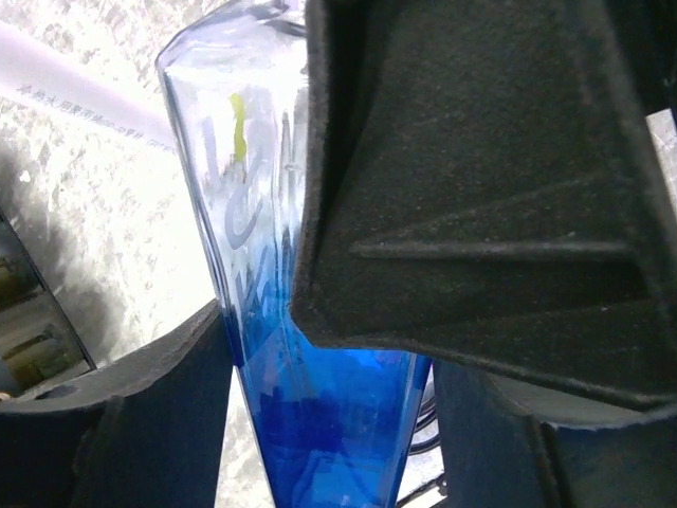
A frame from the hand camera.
**Question:** For the log: distance between the wine bottle seen at (258, 265) and pixel (370, 384) in cm? A rough figure will do. Digits only.
**Answer:** 4

**Question:** Could you estimate how far the wine bottle seen at (258, 265) is from the camera in cm? A rough figure will do. Digits only.
**Answer:** 11

**Question:** how far is pixel (230, 87) from pixel (205, 286) in real life
Measure in cm. A rough figure will do. Digits only.
**Answer:** 33

**Question:** Tell me if pixel (542, 459) is beyond 9.3 cm from the camera. Answer yes or no.
**Answer:** no

